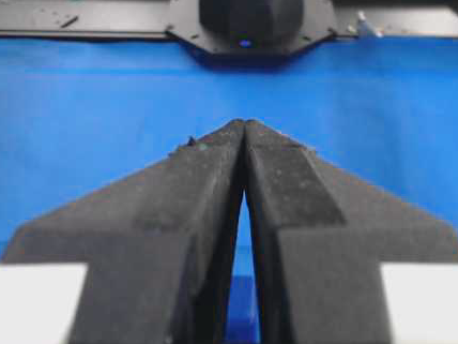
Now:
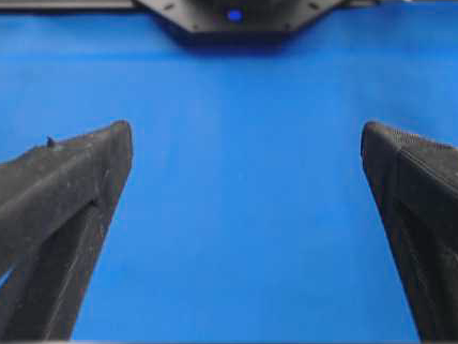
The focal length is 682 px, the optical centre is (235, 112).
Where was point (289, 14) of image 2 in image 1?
[287, 43]
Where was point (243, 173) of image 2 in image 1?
hidden
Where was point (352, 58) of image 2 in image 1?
[336, 77]
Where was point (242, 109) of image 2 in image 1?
[250, 108]
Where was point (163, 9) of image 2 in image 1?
[190, 38]
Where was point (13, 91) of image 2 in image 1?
[74, 93]
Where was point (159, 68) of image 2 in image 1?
[186, 80]
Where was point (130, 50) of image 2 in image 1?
[163, 68]
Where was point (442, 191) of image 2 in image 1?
on the gripper
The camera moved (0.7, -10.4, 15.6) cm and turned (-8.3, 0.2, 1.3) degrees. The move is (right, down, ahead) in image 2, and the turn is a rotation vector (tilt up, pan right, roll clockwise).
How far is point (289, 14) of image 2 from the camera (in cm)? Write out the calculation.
Match in image 1: (287, 43)
Lens distortion: small
Corrected for the turn = (287, 43) rotated by (8.3, -0.2, -1.3) degrees = (283, -60)
Parallax in y = -60 - 14 = -74 px
Pixels from centre = -60 - 112 = -172 px
Depth = (focal length * move down - pixels from centre * move ahead) / parallax = (682 * (-10.4) - (-172) * 15.6) / (-74) = (-7092.8 - (-2683.2)) / (-74) = -4409.6 / (-74) = 59.6 cm
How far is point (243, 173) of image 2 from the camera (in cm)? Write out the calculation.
Match in image 1: hidden, so can't triangulate
Depth ≈ 48.9 cm
